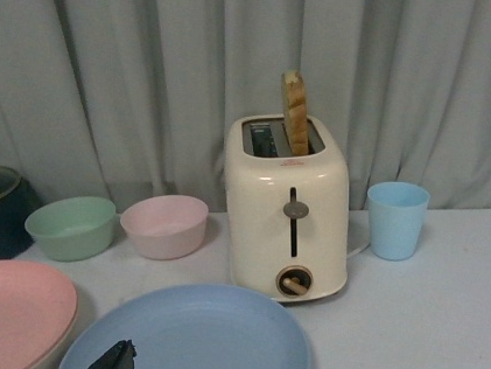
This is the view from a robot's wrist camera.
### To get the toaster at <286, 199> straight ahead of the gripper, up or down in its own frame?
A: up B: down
B

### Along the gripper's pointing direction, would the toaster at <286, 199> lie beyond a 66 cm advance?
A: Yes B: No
B

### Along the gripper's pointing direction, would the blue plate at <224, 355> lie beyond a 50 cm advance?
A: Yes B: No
B

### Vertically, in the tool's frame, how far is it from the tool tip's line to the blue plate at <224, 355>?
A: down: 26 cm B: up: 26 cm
A

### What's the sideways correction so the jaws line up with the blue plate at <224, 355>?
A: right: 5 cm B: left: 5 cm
B

